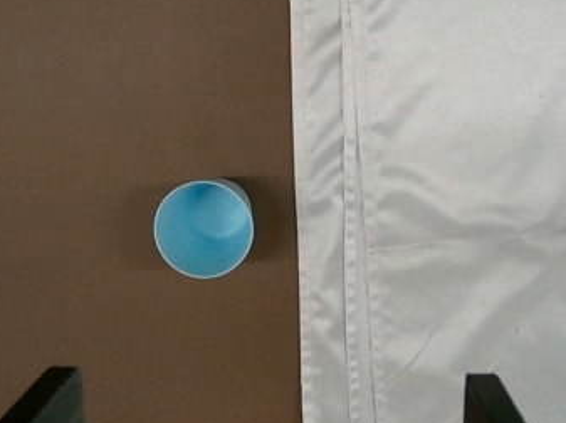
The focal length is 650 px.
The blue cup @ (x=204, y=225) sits 22.9 inches from the camera.
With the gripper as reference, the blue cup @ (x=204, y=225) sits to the left.
